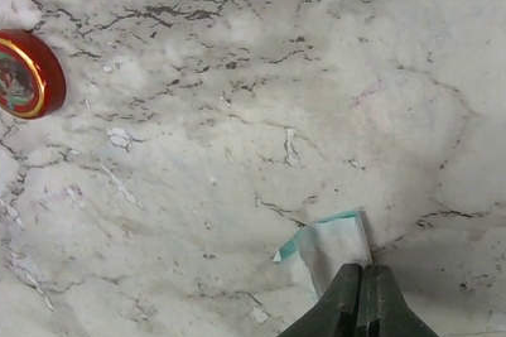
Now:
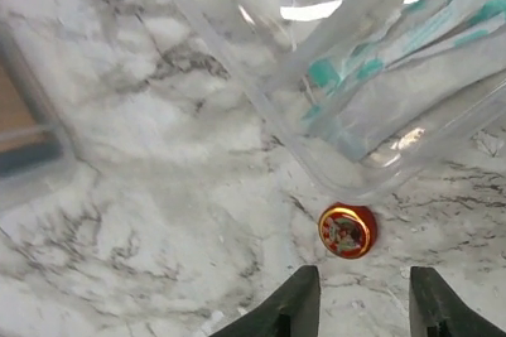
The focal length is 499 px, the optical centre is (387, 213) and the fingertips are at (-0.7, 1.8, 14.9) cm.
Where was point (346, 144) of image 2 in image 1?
out of view
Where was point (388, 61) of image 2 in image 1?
out of view
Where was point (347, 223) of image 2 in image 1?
[6, 59]
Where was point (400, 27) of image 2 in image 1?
out of view
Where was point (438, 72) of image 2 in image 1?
out of view
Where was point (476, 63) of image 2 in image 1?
out of view
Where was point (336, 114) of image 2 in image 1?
out of view
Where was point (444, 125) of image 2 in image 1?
out of view
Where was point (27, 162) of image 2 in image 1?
out of view
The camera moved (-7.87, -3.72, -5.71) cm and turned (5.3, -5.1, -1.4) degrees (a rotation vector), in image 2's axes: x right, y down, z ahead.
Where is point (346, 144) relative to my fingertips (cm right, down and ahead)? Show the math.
Match in image 1: out of view, so can't triangulate
Depth by eye ≈ 19.7 cm
Right of the camera = (x - centre x) × depth / focal length = (346 - 387) × 19.7 / 499 = -1.6 cm
Down from the camera = (y - centre y) × depth / focal length = (144 - 213) × 19.7 / 499 = -2.7 cm
Offset = (right, down, depth) - fingertips = (-1.6, -2.7, 19.7) - (-0.7, 1.8, 14.9) = (-0.9, -4.5, 4.8) cm
Is that point where the fingertips would close? no
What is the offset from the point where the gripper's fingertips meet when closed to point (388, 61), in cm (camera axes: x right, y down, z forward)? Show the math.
Match in image 1: out of view, so can't triangulate
Depth by eye ≈ 17.6 cm
Right of the camera = (x - centre x) × depth / focal length = (388 - 387) × 17.6 / 499 = 0.0 cm
Down from the camera = (y - centre y) × depth / focal length = (61 - 213) × 17.6 / 499 = -5.4 cm
Offset = (right, down, depth) - fingertips = (0.0, -5.4, 17.6) - (-0.7, 1.8, 14.9) = (0.7, -7.2, 2.7) cm
Is that point where the fingertips would close? no
